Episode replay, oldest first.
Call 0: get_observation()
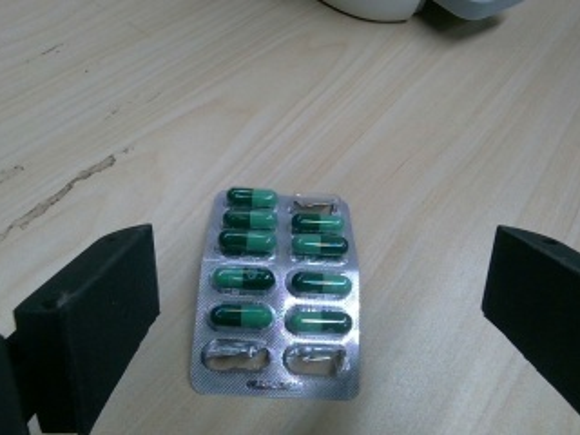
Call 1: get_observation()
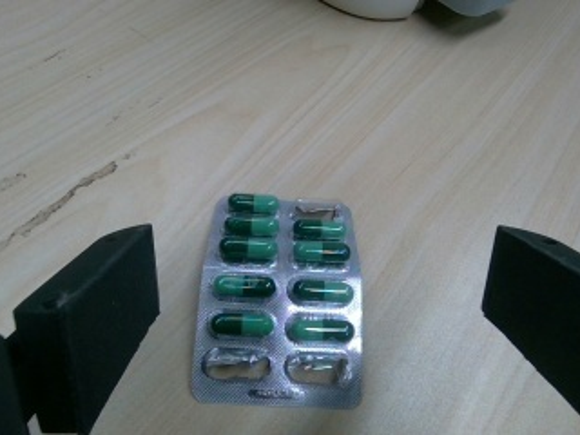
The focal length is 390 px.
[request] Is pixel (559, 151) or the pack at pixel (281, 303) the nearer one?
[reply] pack at pixel (281, 303)
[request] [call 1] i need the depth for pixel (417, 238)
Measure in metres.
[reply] 0.170
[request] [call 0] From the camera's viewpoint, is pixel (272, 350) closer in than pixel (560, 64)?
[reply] yes
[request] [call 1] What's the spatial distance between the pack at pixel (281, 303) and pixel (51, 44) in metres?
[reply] 0.190
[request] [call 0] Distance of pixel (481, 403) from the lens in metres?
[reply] 0.139
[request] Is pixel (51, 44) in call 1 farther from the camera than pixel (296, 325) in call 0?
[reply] yes
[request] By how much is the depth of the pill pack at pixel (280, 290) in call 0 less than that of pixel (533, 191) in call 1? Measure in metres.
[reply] 0.048
